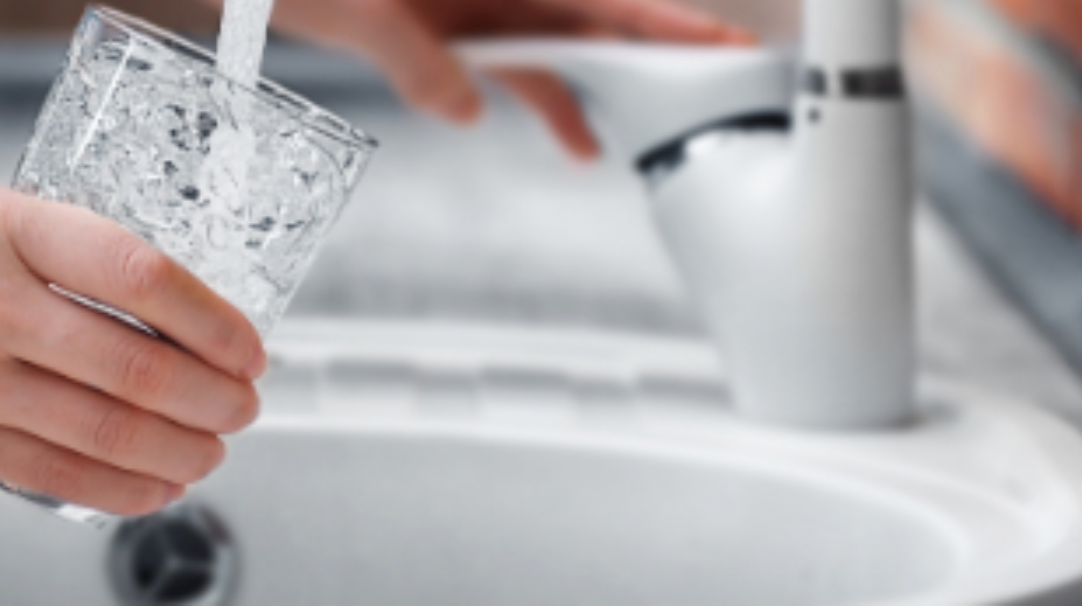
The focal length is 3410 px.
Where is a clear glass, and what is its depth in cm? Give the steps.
Position in the image: (190, 166)
Edge pixels: (64, 61), (309, 264)
Size in the image = sqrt((309 - 64)^2 + (264 - 61)^2) = 318 px
True size: about 8.0 cm
Depth = focal length * true size / size in the image = 3410 * 8.0 / 318 = 85.8 cm
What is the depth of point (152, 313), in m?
0.846
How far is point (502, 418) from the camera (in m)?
1.102
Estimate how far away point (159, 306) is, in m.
0.845
